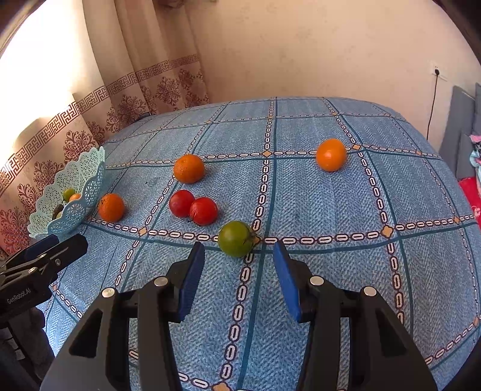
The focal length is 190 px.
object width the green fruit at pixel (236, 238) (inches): 1.1
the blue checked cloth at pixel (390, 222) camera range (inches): 5.1
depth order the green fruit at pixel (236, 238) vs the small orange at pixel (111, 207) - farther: small orange
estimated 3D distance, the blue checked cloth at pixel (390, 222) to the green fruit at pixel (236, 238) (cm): 14.4
